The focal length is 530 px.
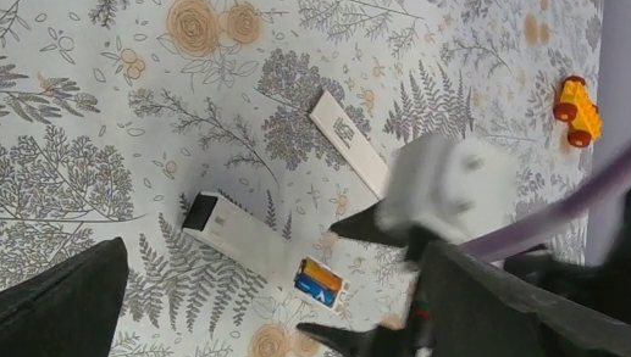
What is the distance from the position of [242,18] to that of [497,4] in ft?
1.226

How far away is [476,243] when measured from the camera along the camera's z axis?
200mm

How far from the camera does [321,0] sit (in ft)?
1.376

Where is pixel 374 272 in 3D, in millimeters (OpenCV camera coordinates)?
(52, 85, 475)

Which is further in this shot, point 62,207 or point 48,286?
point 62,207

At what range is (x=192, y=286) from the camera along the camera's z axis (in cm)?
34.3

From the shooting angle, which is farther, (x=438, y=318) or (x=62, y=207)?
(x=62, y=207)

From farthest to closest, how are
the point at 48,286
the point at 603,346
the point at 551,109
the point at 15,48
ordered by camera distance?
the point at 551,109 → the point at 15,48 → the point at 48,286 → the point at 603,346

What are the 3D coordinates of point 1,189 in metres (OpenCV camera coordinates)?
(-0.163, 0.006, 0.261)

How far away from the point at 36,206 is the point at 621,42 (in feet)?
2.933

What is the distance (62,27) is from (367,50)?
0.258m

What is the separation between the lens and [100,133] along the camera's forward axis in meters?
0.297

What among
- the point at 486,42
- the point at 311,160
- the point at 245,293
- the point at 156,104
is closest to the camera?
the point at 156,104

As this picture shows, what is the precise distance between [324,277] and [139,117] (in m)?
0.181

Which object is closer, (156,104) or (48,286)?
(48,286)

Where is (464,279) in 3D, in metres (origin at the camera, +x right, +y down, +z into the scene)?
(0.034, 0.023, 0.122)

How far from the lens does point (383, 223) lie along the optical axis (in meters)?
0.215

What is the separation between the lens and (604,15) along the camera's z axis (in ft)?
2.886

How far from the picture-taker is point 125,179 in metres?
0.308

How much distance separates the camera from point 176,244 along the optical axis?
334 millimetres

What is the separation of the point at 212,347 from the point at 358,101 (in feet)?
0.766

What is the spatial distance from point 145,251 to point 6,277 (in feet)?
0.262

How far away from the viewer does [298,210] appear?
409 mm
